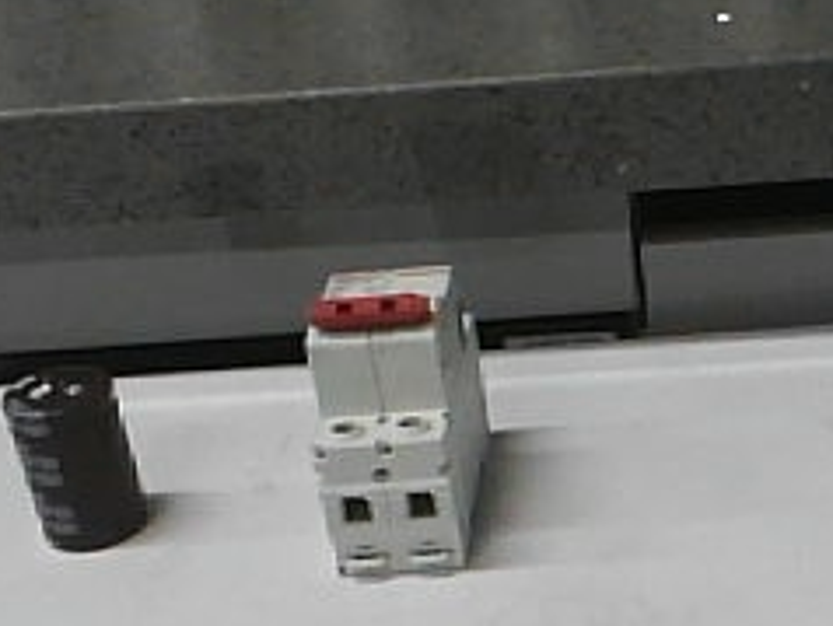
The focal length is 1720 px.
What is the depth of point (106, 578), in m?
0.48
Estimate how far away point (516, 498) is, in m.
0.50
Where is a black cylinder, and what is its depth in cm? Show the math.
Pixel: (64, 414)
Opposite edges: (49, 368), (101, 546)
Size in the image = √((101 − 49)² + (546 − 368)²) = 185 px
Real size ≈ 5.2 cm
Depth = focal length × real size ÷ size in the image = 1720 × 5.2 ÷ 185 = 48.3 cm
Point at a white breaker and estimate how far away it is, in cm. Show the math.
Pixel: (397, 449)
Opposite edges: (392, 272), (404, 569)
Size in the image = √((404 − 392)² + (569 − 272)²) = 297 px
Real size ≈ 8.1 cm
Depth = focal length × real size ÷ size in the image = 1720 × 8.1 ÷ 297 = 46.9 cm
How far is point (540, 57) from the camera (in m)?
0.54
